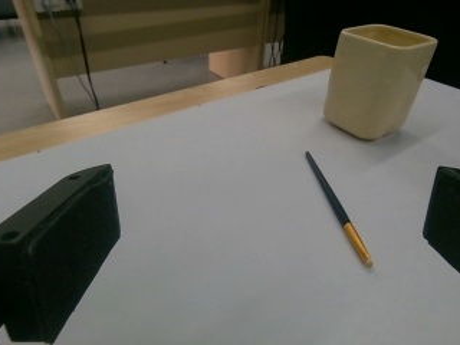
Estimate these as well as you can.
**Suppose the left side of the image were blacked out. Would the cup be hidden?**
no

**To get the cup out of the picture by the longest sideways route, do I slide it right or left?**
left

